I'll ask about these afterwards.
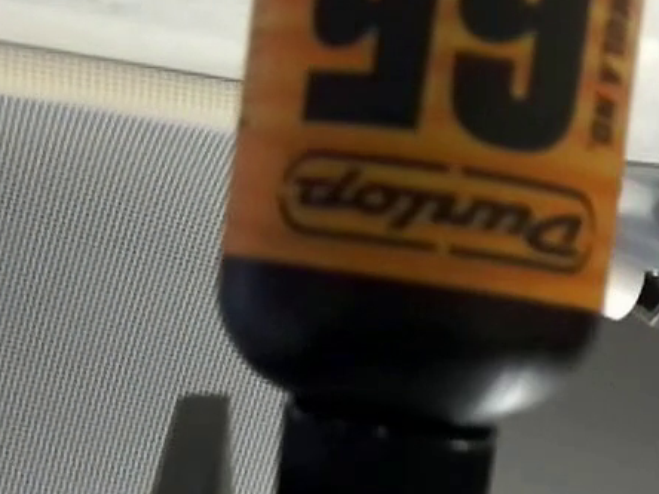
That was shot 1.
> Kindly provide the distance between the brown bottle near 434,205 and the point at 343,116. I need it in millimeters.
About 14 mm apart.
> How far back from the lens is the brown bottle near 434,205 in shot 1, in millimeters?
Roughly 115 mm from the viewpoint.
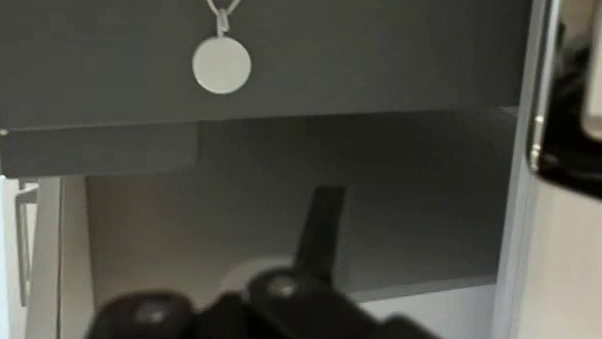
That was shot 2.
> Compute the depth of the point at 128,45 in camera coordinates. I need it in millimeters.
Around 424 mm.
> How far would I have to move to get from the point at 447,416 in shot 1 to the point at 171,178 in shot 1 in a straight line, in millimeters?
Best guess: 383 mm.
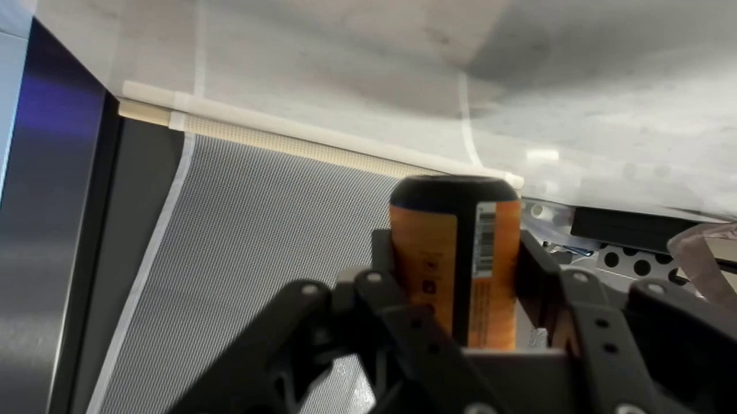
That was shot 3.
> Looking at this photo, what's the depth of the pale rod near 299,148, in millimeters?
I'd estimate 346 mm.
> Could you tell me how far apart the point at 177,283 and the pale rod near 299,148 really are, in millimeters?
About 207 mm.
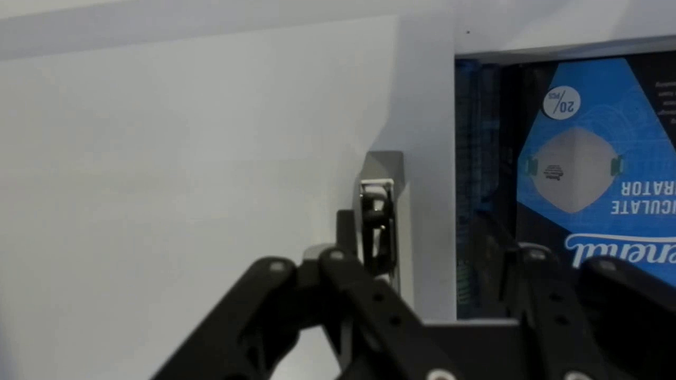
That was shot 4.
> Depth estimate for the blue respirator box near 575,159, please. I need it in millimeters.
Roughly 262 mm.
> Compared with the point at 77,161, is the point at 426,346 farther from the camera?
No.
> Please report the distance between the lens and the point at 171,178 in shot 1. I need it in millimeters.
The point at 171,178 in shot 1 sits about 490 mm away.
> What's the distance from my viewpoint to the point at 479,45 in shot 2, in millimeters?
Close to 470 mm.
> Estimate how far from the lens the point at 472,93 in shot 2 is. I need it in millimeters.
About 481 mm from the camera.
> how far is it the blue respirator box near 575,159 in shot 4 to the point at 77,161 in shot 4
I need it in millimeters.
305 mm or so.
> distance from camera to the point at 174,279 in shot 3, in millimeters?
Approximately 430 mm.
